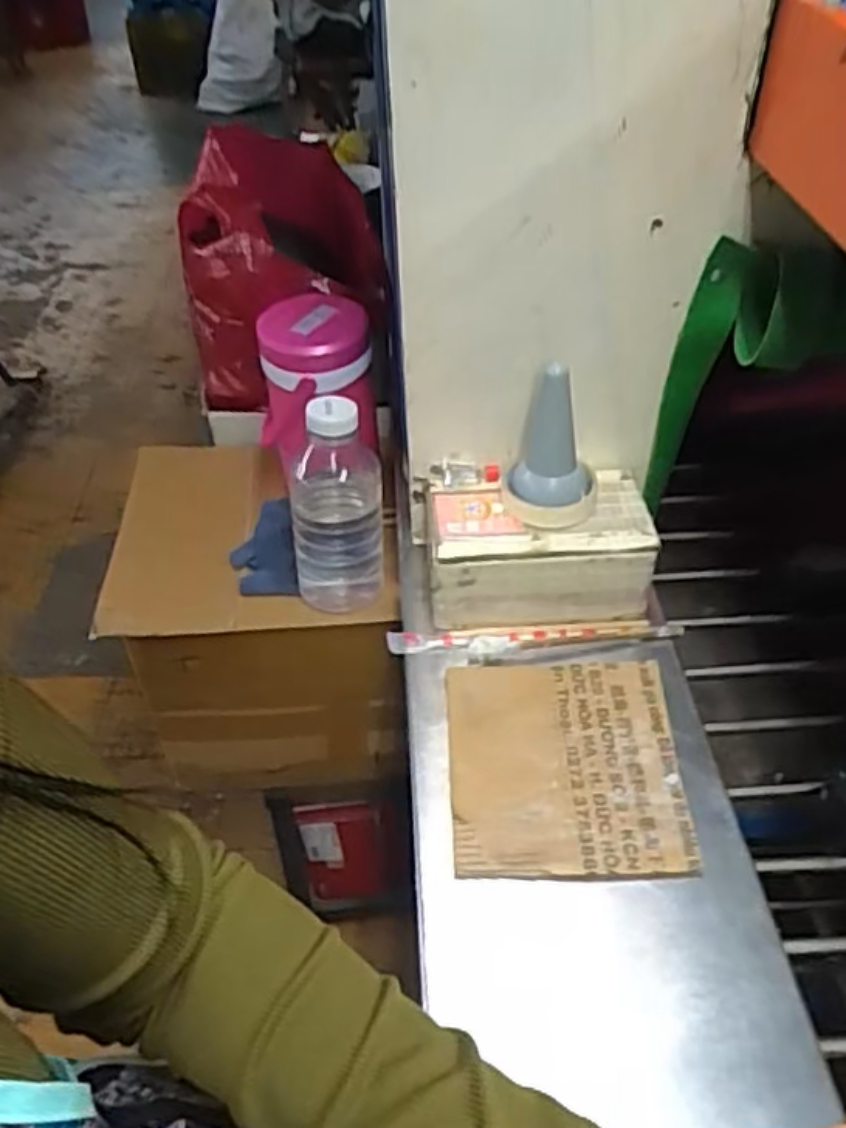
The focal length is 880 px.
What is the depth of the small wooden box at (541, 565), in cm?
79.7
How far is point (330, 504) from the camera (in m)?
0.84
